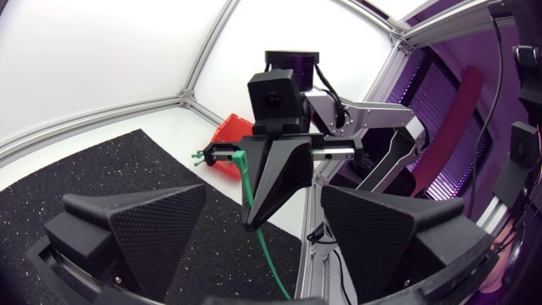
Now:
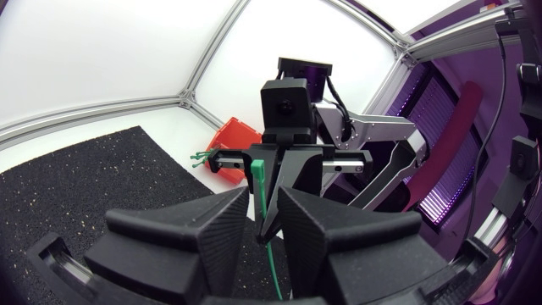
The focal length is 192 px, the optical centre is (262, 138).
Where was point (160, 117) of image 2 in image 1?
[161, 118]
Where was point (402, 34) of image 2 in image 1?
[397, 21]
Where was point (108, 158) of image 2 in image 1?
[112, 162]
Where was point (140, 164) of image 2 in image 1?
[143, 166]
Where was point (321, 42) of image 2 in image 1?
[316, 34]
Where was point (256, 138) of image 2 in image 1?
hidden
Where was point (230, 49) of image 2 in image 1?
[226, 47]
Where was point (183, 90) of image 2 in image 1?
[182, 90]
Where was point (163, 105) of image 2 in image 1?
[164, 106]
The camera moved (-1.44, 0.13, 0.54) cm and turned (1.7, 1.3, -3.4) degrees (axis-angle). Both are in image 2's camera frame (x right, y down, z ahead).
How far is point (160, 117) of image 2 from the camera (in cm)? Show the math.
In image 1: (161, 118)
Lens distortion: too large to triangulate
Depth by eye ≈ 64.9 cm
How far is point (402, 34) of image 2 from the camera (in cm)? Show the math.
In image 1: (397, 21)
Lens distortion: too large to triangulate
Depth by eye ≈ 51.4 cm
